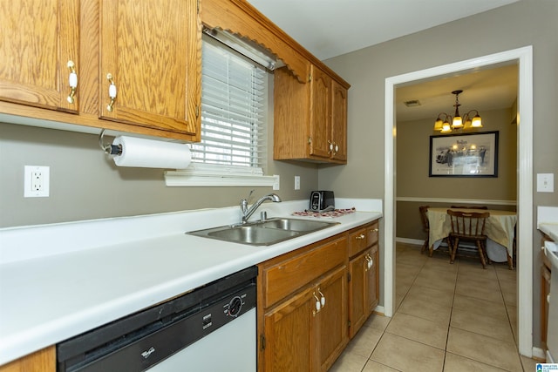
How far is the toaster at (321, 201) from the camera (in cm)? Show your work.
Opposite edges: (309, 200), (334, 200)
Actual size: about 22.9 cm
Size in the image = 334 - 309 = 25 px
Focal length: about 270 px
Distance from the camera = focal length * actual size / size in the image = 270 * 22.9 / 25 = 247.3 cm
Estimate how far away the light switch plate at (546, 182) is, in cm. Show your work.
Opposite edges: (545, 173), (545, 192)
Actual size: about 12.6 cm
Size in the image = 192 - 173 = 19 px
Distance from the camera = focal length * actual size / size in the image = 270 * 12.6 / 19 = 179.1 cm
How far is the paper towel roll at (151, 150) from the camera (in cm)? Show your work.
Opposite edges: (111, 154), (191, 158)
Actual size: about 33.0 cm
Size in the image = sqrt((191 - 111)^2 + (158 - 154)^2) = 80 px
Distance from the camera = focal length * actual size / size in the image = 270 * 33.0 / 80 = 111.4 cm
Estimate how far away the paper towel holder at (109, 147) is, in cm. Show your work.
Opposite edges: (99, 134), (121, 154)
Actual size: about 11.7 cm
Size in the image = sqrt((121 - 99)^2 + (154 - 134)^2) = 30 px
Distance from the camera = focal length * actual size / size in the image = 270 * 11.7 / 30 = 105.3 cm
